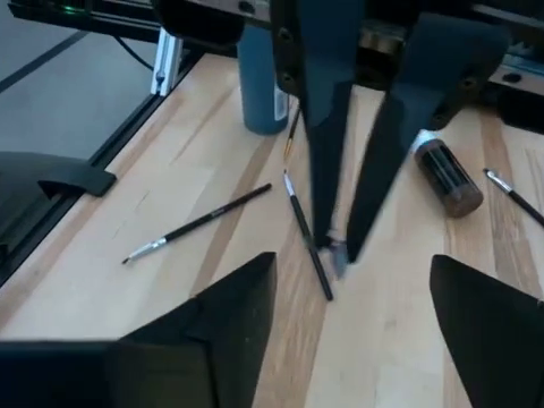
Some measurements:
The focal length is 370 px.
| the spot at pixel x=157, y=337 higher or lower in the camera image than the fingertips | lower |
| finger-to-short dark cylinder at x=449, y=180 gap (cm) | 24.9 |
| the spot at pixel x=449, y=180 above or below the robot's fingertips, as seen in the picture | above |
